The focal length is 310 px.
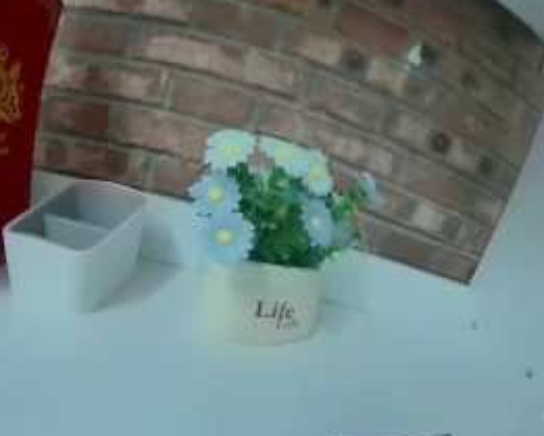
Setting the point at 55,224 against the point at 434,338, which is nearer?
the point at 55,224

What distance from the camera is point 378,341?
0.33m

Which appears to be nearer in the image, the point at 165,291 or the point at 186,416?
the point at 186,416

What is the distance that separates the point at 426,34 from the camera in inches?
17.27

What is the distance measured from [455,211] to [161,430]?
0.53 metres

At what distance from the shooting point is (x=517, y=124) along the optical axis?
468mm

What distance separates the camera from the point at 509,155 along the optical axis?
47.8 cm

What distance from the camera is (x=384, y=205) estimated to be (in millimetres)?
485

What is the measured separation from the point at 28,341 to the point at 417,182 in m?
0.52

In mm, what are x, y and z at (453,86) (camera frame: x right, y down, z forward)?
(272, -221, 454)

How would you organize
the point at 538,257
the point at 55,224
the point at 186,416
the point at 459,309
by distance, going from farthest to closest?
the point at 459,309
the point at 538,257
the point at 55,224
the point at 186,416

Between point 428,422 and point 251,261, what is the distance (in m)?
0.20

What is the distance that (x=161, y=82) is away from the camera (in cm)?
43.8

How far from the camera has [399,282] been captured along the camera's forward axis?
0.42 meters

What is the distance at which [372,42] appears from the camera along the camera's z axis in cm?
44.1

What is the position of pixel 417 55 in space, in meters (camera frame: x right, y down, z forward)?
(0.207, -0.255, 0.445)

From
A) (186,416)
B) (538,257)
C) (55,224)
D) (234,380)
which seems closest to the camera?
(186,416)

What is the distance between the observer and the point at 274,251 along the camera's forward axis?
10.30 inches

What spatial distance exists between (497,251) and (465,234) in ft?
0.28

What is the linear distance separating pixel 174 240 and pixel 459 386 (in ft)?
1.25

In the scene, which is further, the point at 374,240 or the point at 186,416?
the point at 374,240

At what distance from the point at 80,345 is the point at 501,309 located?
1.647 feet

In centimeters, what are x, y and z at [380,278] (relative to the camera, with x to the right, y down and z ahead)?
(15.3, 8.1, 42.2)
